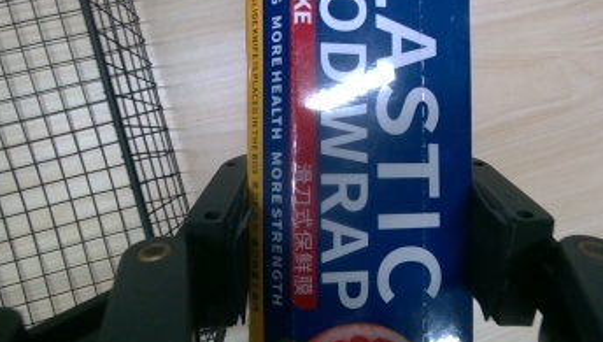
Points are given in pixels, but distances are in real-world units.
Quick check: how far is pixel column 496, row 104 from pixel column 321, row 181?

208 mm

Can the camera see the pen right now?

no

